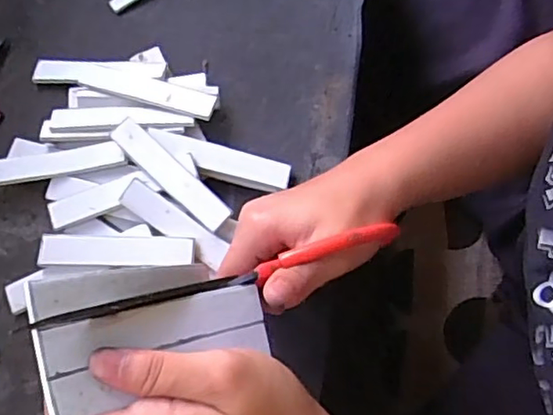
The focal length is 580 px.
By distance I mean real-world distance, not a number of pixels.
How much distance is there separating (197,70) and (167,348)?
26.0 cm

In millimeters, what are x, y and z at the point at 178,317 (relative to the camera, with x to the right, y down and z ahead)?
(-46, 52, 270)

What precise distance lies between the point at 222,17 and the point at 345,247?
0.275m

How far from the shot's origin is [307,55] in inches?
18.29

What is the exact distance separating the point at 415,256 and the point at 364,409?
0.546ft

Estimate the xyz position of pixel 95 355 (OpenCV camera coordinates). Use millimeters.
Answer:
(-77, 63, 243)

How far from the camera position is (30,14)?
0.492 meters

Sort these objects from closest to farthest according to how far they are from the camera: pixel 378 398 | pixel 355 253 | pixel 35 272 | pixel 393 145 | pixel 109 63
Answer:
pixel 355 253, pixel 393 145, pixel 35 272, pixel 109 63, pixel 378 398

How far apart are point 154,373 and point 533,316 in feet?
0.740

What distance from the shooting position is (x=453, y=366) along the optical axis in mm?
537

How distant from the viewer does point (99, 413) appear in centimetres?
23.6

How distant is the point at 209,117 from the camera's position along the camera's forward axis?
1.412 ft

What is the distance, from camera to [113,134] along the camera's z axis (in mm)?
416

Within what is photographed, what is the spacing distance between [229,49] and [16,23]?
18.4 centimetres

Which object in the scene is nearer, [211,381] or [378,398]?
[211,381]

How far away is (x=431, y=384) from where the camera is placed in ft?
1.749

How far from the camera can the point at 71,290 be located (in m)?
0.249

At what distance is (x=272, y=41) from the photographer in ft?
1.553

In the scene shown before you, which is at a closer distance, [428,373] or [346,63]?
[346,63]

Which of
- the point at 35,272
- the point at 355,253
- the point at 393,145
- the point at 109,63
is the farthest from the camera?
the point at 109,63

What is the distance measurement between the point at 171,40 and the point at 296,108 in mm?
120

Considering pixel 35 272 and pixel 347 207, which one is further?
pixel 35 272

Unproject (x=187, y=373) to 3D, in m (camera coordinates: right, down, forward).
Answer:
(-0.037, 0.070, 0.242)
